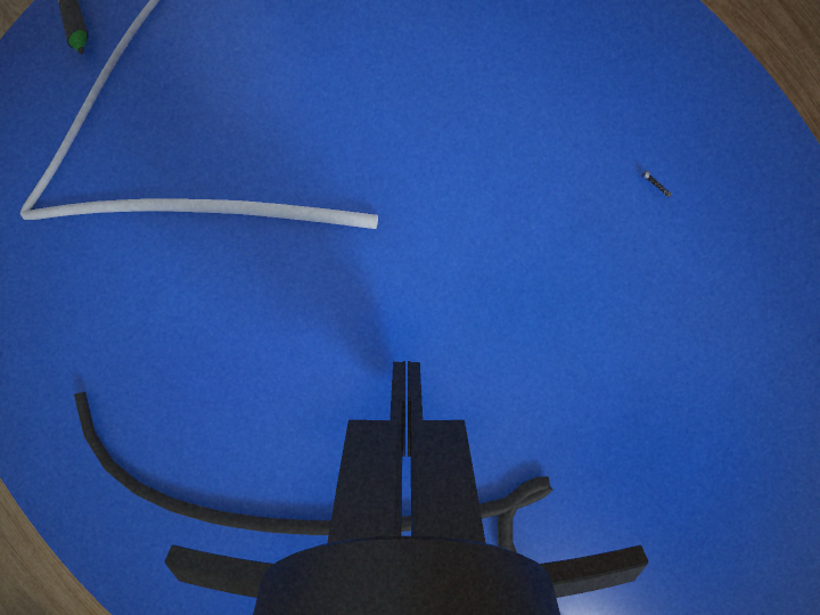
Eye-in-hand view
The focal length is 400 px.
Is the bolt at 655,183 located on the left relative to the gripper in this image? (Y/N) N
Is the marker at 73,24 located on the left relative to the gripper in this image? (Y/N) Y
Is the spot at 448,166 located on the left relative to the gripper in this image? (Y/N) N
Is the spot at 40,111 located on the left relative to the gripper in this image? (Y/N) Y
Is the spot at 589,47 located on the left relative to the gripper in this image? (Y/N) N
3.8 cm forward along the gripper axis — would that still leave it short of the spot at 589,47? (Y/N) Y
